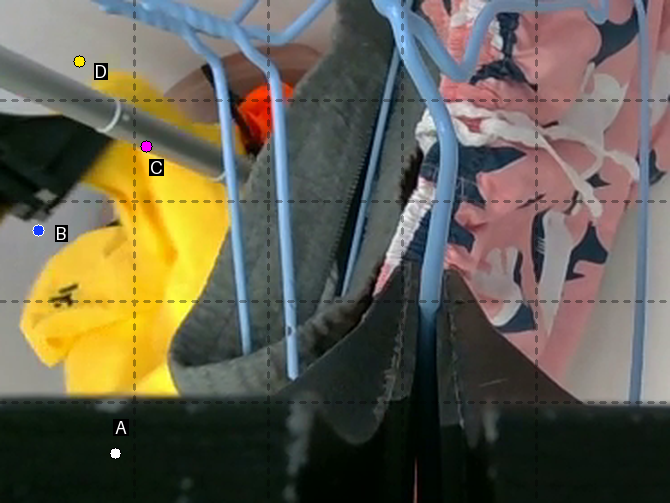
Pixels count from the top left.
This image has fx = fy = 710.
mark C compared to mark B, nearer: mark C
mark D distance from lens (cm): 80
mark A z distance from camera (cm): 4
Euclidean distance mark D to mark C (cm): 44
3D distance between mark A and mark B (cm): 99
